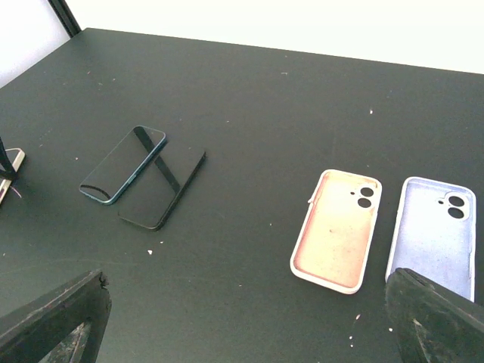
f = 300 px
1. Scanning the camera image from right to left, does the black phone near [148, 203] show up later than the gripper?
Yes.
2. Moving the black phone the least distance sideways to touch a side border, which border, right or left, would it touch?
Left.
